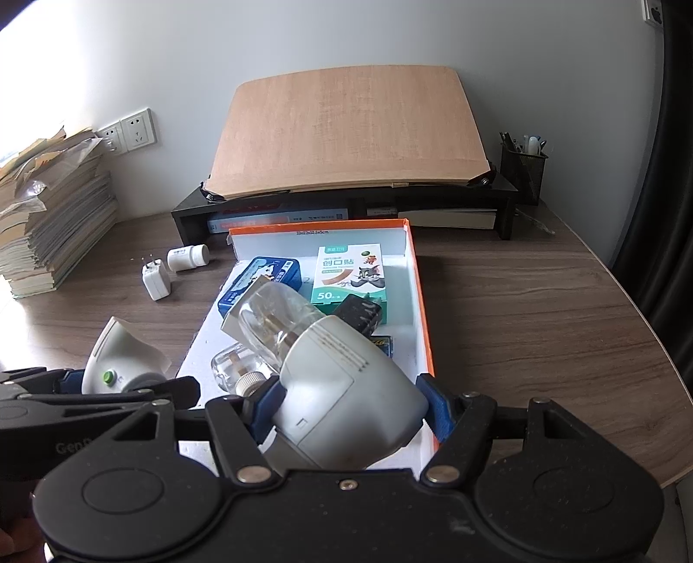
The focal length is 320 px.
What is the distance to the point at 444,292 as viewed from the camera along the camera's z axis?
0.332 meters

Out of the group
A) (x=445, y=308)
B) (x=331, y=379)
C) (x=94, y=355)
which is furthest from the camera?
(x=445, y=308)

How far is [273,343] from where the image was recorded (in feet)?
0.416

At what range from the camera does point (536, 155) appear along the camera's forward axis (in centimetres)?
43.0

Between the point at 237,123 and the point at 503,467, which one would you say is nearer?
the point at 503,467

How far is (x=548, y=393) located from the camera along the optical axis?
0.735 ft

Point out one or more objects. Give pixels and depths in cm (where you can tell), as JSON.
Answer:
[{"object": "clear liquid bottle", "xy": [277, 321]}, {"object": "pen holder", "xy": [522, 171], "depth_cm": 46.1}]

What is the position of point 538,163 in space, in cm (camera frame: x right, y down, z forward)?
(32.0, -23.7, 44.1)

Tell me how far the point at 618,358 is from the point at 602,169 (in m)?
0.516

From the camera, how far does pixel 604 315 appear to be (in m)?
0.280

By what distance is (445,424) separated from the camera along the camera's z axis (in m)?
0.093

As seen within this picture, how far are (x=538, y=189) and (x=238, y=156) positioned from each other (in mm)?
494

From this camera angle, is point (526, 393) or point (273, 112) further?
point (273, 112)

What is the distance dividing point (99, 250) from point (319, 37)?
23.29 inches

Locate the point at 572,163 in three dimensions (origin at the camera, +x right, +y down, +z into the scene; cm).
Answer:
(46.0, -29.0, 50.0)

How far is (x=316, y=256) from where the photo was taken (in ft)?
1.295

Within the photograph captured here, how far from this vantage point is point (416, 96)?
40.6cm

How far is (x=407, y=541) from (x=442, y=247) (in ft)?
1.290
